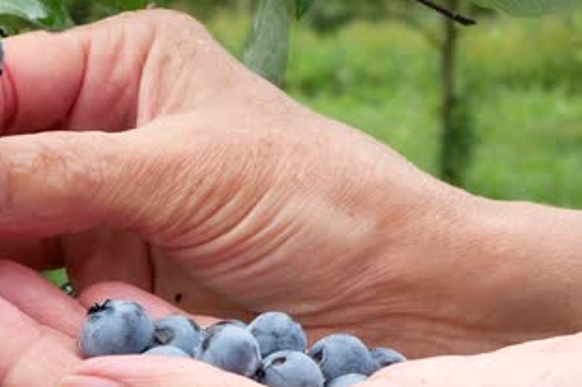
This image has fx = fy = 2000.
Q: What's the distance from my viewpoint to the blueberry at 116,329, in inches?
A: 16.4
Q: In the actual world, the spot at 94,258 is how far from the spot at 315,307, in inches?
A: 2.3
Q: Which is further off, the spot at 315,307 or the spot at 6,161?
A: spot at 315,307
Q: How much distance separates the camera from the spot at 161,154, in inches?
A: 17.7
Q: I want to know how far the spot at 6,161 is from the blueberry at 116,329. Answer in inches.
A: 1.7
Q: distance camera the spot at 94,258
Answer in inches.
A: 20.1
